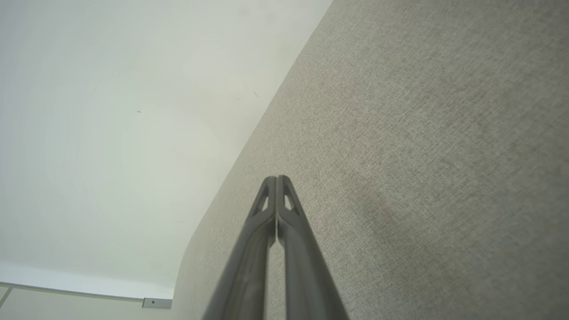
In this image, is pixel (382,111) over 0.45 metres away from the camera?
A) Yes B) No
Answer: B) No
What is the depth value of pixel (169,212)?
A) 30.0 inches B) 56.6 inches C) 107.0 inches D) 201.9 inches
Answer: A) 30.0 inches
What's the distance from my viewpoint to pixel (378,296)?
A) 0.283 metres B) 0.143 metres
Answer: B) 0.143 metres
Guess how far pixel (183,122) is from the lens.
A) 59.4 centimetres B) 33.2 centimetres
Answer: A) 59.4 centimetres
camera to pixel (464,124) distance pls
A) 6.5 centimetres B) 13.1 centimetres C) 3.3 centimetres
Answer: B) 13.1 centimetres
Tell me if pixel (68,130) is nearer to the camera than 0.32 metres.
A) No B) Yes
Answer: A) No
